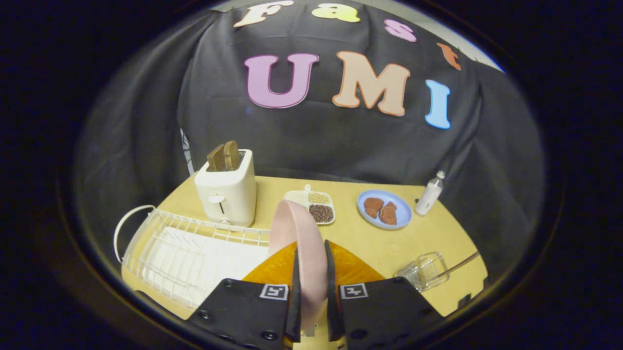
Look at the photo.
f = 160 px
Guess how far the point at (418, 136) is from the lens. 0.648 m
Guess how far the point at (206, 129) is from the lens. 0.607 m
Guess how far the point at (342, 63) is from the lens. 0.483 m
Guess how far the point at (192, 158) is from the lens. 0.685 m
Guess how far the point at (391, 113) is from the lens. 0.612 m
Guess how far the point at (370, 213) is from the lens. 0.479 m
